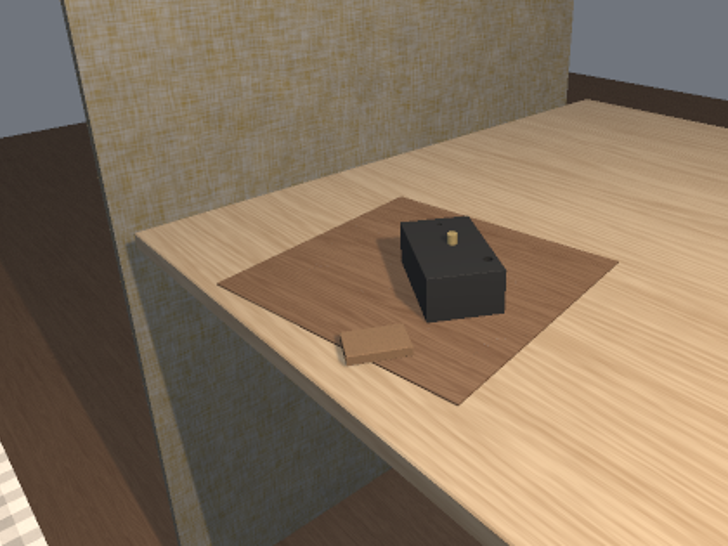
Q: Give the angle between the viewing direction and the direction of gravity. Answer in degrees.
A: 61°
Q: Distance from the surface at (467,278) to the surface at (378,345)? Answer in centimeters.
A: 13 cm
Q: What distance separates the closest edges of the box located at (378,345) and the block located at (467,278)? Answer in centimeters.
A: 3 cm
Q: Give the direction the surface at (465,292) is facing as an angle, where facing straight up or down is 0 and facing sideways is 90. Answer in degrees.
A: 90°
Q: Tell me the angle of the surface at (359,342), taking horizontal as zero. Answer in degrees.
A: 0°
